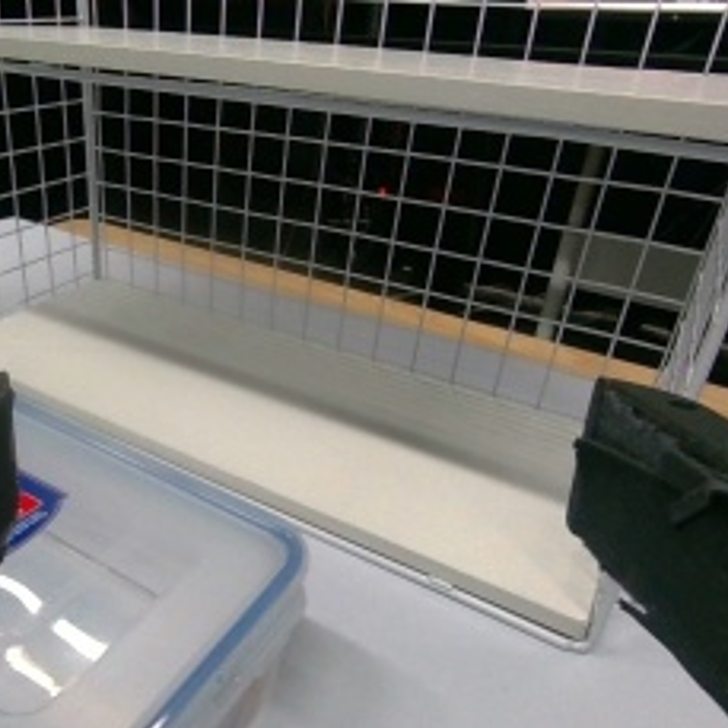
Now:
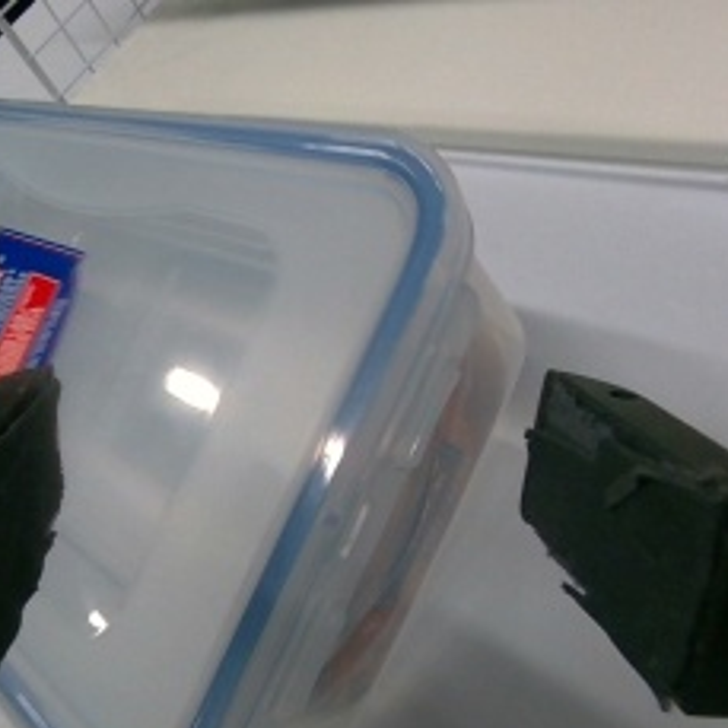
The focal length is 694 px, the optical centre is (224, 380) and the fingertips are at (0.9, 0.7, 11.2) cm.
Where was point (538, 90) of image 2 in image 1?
[326, 484]
